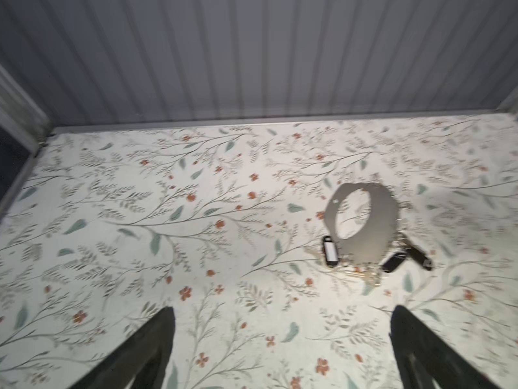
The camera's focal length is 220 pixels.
From the viewpoint of this photo, the white label at 331,252 is 34.6 cm away.
For alignment with the white label at 331,252, the direction of travel is right.
